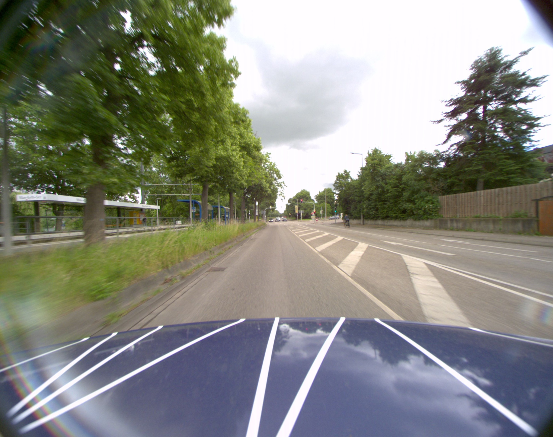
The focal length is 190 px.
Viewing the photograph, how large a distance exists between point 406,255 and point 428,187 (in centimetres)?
1301

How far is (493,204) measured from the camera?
12379 millimetres

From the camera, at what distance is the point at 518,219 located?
11.1 meters

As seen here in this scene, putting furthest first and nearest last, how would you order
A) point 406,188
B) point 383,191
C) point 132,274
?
point 383,191 → point 406,188 → point 132,274

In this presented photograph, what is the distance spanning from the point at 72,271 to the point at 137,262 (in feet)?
3.67

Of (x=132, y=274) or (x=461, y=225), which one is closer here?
(x=132, y=274)

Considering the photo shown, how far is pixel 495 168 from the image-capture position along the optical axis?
13.8 meters

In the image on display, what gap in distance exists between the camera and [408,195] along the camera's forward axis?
18396 mm

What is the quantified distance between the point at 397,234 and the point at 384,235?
164 cm

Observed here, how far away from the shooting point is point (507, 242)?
9.26m

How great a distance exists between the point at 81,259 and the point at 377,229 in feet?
74.1

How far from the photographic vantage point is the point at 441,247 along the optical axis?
31.0 feet

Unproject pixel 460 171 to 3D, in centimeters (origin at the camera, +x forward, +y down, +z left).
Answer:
(1539, -385, -1452)

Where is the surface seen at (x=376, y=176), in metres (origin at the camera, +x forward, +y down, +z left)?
(23.77, -5.42, -12.07)

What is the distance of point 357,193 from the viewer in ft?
99.5

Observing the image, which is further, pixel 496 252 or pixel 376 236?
pixel 376 236

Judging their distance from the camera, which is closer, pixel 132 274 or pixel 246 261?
pixel 132 274

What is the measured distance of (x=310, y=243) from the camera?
41.4ft

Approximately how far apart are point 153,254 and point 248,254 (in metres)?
4.80

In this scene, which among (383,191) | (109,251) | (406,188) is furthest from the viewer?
(383,191)

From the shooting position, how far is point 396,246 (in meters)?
10.1

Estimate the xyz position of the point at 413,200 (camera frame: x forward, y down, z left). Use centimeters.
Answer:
(1806, -187, -1265)

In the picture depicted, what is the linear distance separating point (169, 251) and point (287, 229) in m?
24.3
